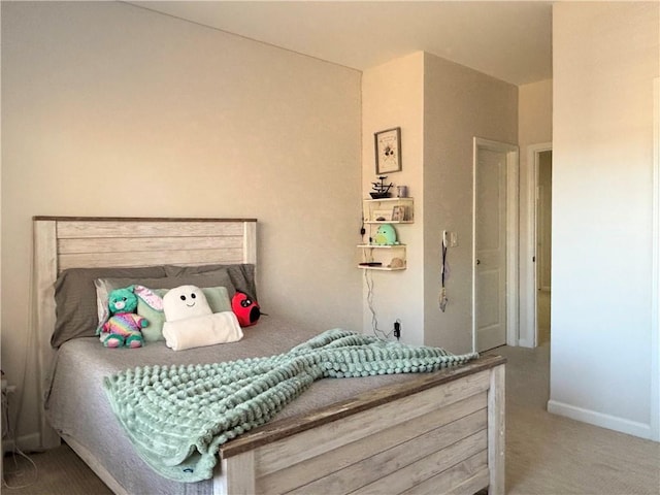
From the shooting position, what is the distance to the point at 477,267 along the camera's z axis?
4.71 meters

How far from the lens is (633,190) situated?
9.32 feet

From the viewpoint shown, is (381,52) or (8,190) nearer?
(8,190)

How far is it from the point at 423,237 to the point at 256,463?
289cm

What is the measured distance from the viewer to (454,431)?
2047 mm

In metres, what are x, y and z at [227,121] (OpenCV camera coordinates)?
(-0.73, -0.90, 3.54)

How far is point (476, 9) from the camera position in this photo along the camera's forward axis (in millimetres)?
3260

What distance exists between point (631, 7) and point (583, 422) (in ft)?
8.02

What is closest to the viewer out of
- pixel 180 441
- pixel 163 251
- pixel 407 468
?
pixel 180 441

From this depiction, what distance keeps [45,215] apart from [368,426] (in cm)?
216

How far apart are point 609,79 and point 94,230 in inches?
123

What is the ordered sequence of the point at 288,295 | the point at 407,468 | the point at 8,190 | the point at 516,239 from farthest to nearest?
the point at 516,239
the point at 288,295
the point at 8,190
the point at 407,468

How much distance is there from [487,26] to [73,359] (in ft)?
10.9

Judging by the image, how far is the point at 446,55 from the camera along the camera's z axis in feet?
13.3

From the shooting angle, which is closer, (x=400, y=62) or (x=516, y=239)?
(x=400, y=62)

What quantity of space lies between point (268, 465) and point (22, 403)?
1.99 metres

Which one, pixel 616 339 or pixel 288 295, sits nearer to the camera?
pixel 616 339

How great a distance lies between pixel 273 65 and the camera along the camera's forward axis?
12.5 ft

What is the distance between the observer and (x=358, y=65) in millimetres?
4305

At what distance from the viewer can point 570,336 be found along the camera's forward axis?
3.13m

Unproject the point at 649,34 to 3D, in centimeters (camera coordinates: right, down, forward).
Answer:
(176, -118, 276)

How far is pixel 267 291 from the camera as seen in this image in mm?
3801

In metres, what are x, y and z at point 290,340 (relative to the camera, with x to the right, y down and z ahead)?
(-0.21, 0.49, 2.64)
